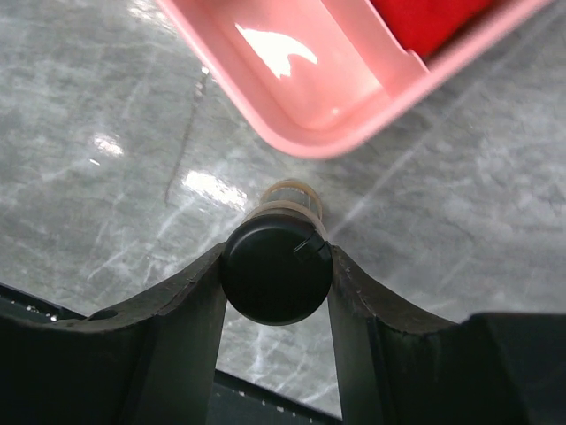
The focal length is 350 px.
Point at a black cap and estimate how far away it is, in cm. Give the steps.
Location: (276, 272)
Edge pixels: (276, 213), (276, 324)
Size in the image = 324 - 213 = 111 px
Real size: about 4.1 cm
Depth = focal length * real size / size in the image = 350 * 4.1 / 111 = 12.9 cm
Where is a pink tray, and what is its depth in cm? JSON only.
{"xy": [315, 71], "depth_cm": 20.3}
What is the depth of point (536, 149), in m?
0.205
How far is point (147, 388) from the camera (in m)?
0.066
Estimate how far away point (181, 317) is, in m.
0.086
